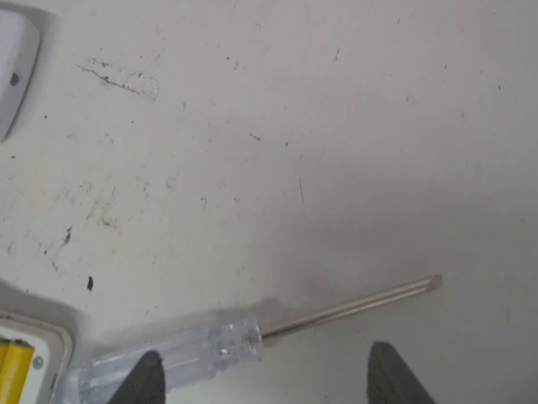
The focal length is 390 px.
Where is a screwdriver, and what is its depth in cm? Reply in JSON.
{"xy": [197, 351], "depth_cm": 14.4}
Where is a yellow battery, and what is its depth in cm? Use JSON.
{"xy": [15, 366], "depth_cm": 13.7}
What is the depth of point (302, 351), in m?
0.143
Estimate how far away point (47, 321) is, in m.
0.149
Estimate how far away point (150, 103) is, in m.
0.170
